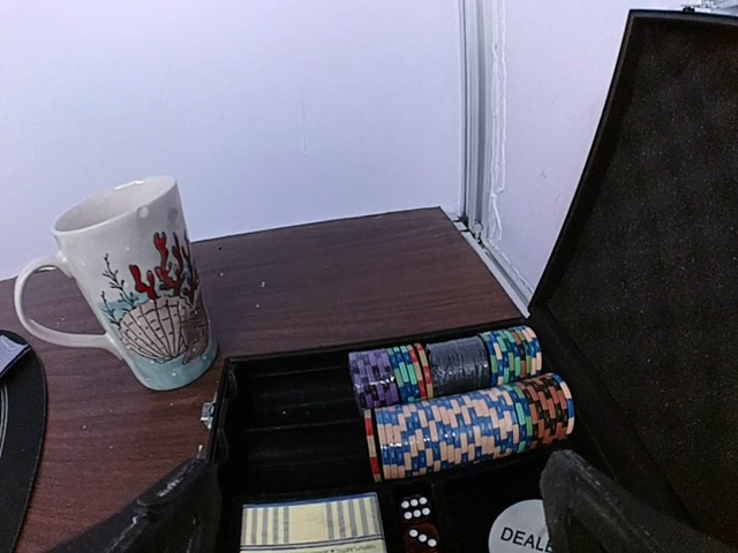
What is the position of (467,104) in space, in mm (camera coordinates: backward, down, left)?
(-444, -209, -115)

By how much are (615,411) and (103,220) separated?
34.7 centimetres

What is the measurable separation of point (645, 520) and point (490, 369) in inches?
6.26

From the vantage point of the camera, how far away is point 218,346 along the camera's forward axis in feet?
0.980

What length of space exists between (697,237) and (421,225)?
34.7 cm

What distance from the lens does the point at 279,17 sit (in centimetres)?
36.8

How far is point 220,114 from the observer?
41.3cm

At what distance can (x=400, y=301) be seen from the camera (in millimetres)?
338

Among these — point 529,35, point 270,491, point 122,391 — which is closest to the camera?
point 270,491

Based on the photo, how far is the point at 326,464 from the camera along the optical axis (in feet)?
0.620

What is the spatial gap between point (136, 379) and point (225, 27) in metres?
0.377

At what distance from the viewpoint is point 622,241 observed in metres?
0.185

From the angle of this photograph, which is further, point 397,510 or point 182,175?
point 182,175

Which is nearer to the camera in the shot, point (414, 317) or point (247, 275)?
point (414, 317)

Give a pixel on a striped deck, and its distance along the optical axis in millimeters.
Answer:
(311, 524), 149 millimeters

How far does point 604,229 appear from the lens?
0.654 feet

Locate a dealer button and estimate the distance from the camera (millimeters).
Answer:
[519, 532], 151 millimeters

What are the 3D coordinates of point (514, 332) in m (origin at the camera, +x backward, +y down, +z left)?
(-0.224, 0.036, -0.085)

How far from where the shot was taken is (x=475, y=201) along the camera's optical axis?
1.625 ft

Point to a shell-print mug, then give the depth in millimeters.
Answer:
(138, 282), 207 millimeters
